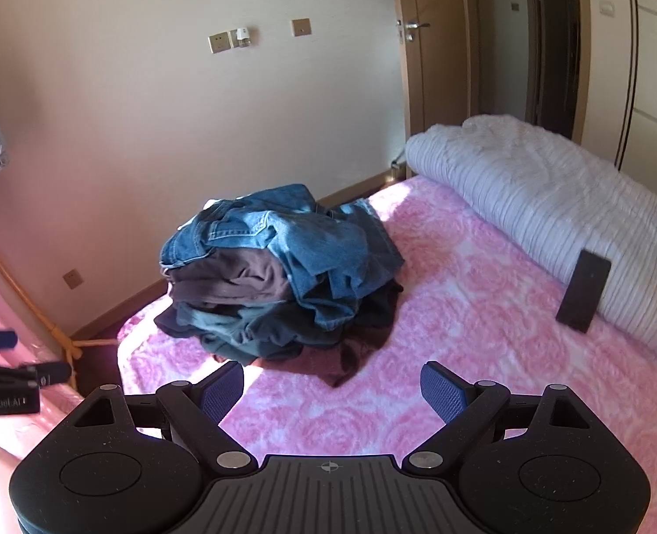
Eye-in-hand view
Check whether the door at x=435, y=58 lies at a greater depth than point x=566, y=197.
yes
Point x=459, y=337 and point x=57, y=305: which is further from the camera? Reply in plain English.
Point x=57, y=305 lies farther out.
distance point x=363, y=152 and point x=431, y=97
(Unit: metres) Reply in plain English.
Roughly 0.54 m in a straight line.
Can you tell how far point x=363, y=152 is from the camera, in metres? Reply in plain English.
1.72 m.
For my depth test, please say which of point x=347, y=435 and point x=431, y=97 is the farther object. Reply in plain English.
Point x=431, y=97 sits farther back.
